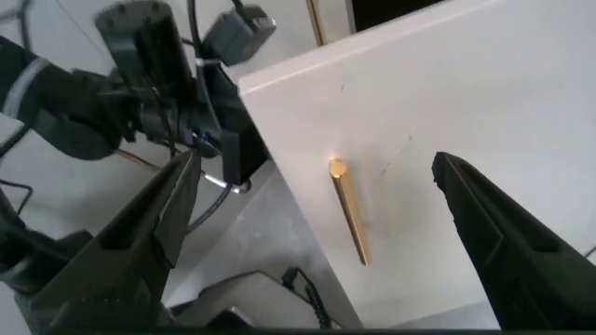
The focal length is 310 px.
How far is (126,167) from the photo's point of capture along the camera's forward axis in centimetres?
72.8

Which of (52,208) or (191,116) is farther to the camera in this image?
(52,208)

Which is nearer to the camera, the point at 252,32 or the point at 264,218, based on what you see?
the point at 252,32

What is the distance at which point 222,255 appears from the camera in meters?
1.013

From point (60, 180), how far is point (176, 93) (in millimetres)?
563

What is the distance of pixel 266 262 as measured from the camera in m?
0.939

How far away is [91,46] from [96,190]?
0.318m

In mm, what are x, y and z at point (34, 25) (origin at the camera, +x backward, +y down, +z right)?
(-528, -249, -463)

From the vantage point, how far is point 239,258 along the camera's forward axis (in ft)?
3.223

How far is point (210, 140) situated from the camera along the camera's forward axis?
0.267m

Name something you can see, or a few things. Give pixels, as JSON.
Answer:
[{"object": "gold handle", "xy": [349, 209]}]

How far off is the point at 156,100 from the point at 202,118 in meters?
0.047

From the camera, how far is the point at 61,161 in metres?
0.635

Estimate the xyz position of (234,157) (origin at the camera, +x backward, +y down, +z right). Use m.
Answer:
(-0.261, -0.008, -0.055)

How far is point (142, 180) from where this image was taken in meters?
0.767

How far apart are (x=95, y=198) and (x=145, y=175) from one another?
0.121 m

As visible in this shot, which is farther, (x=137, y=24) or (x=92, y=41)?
(x=92, y=41)

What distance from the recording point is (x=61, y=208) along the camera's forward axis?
66.3cm
